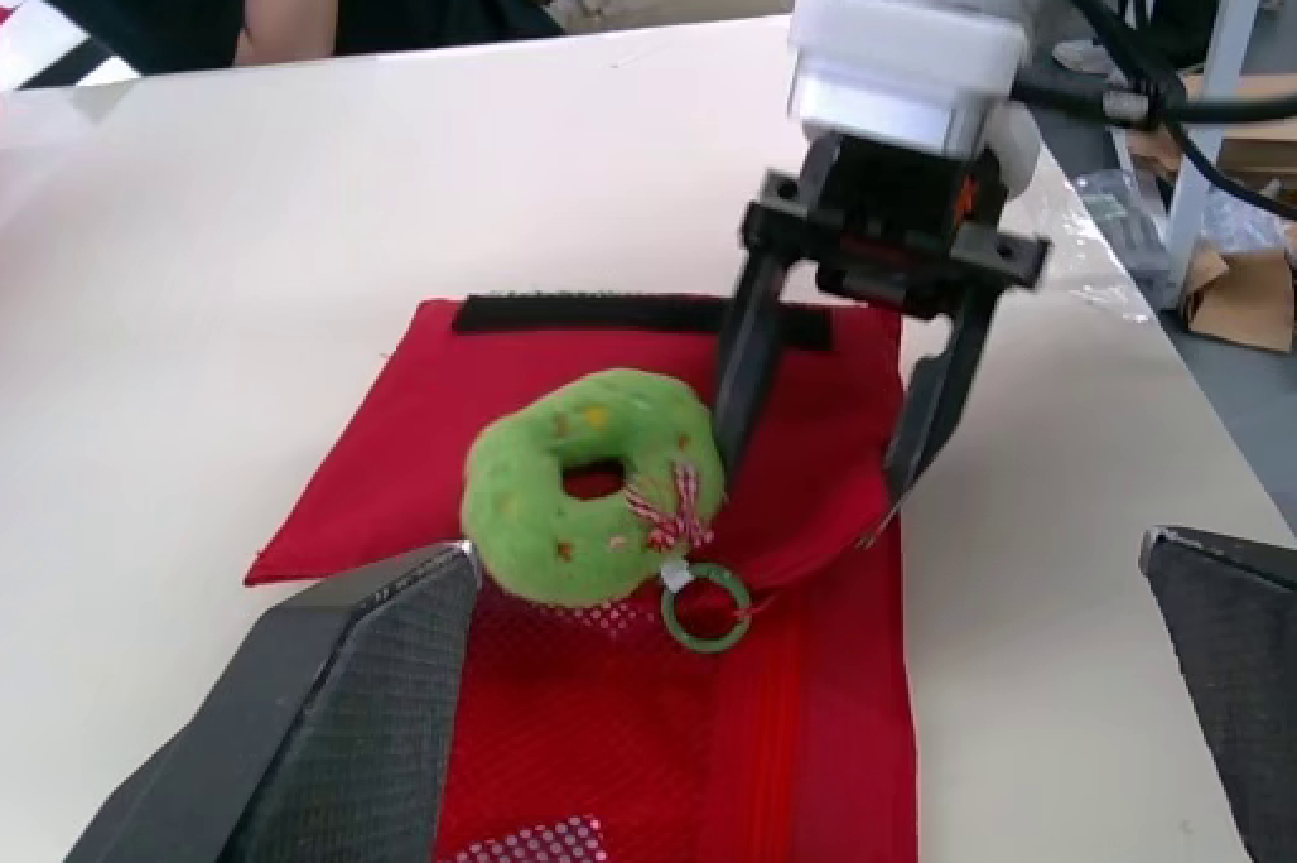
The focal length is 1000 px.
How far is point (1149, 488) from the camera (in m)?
0.322
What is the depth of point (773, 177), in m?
0.275
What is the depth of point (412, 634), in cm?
8.4
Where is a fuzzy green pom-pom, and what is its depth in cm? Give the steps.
Pixel: (558, 548)
Edges: (547, 398), (643, 582)
Apparent size = sqrt((643 - 547)^2 + (582 - 398)^2) = 208 px
Physical size: about 5.3 cm
Distance from the camera = focal length * physical size / apparent size = 1000 * 5.3 / 208 = 25.5 cm
